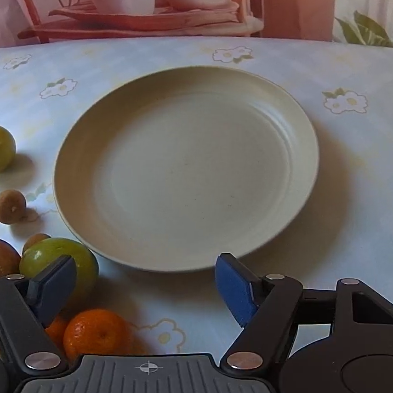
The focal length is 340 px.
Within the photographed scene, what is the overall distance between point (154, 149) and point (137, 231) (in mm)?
75

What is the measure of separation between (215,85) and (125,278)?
7.25 inches

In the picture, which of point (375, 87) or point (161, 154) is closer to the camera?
point (161, 154)

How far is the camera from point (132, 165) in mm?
270

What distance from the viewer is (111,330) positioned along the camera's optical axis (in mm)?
172

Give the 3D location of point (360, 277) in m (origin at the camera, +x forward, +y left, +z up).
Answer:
(0.199, -0.106, -0.052)

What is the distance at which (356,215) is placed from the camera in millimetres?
225

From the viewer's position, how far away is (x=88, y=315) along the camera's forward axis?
0.17m

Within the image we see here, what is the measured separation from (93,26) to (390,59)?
0.47 meters

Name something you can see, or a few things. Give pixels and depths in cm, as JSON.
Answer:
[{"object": "floral-checked tablecloth table", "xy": [367, 153], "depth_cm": 25.4}, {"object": "round cream plate", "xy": [186, 165], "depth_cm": 26.3}]

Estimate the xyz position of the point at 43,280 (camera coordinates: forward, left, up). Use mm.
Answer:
(94, 45, -26)

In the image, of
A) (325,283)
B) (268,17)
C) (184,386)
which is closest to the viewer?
(184,386)

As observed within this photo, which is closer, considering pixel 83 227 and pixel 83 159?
pixel 83 227

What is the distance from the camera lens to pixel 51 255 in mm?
181

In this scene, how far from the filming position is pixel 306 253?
8.47 inches

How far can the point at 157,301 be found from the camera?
0.21 meters

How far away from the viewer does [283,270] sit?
210 millimetres

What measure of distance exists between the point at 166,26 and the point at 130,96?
0.851ft
